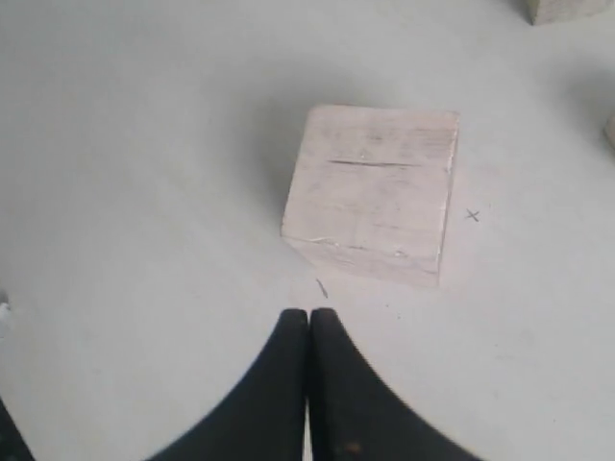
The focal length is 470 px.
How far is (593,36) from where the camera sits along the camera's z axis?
1.051 ft

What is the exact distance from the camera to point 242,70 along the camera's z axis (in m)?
0.392

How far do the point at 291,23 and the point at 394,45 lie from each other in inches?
3.57

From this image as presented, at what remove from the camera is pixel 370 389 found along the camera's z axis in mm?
80

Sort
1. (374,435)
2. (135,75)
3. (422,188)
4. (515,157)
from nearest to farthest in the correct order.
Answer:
1. (374,435)
2. (422,188)
3. (515,157)
4. (135,75)

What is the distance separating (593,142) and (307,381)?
27.8cm

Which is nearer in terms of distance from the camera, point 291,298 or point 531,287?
point 531,287

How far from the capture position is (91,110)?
42.2 cm

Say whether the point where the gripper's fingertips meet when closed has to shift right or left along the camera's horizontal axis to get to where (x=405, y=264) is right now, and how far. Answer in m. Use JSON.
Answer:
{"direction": "right", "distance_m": 0.050}

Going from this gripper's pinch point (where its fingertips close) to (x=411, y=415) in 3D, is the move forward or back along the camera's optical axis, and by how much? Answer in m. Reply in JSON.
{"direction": "back", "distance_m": 0.047}

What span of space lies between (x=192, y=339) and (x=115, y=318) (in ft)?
0.217

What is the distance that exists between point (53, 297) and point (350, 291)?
0.770 feet

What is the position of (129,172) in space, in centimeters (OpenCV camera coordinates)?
(-14.5, -3.2, 39.0)

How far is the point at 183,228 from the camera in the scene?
0.359 m

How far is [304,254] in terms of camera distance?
279 millimetres

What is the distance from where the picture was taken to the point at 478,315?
0.284 m

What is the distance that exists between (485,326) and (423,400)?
57mm

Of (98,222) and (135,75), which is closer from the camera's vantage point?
(98,222)

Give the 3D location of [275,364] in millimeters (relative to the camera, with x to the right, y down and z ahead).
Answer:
(-6, 28, 88)

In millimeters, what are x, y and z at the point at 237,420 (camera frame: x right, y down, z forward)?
(-10, 31, 70)

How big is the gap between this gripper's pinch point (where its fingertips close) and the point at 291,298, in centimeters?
20.0

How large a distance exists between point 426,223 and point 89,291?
0.884ft

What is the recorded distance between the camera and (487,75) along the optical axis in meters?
0.332

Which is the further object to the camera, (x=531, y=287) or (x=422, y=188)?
(x=531, y=287)

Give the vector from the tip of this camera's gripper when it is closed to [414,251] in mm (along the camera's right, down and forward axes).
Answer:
(51, -14, 98)

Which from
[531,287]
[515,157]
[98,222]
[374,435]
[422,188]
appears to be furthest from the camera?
[98,222]

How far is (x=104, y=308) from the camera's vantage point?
356 mm
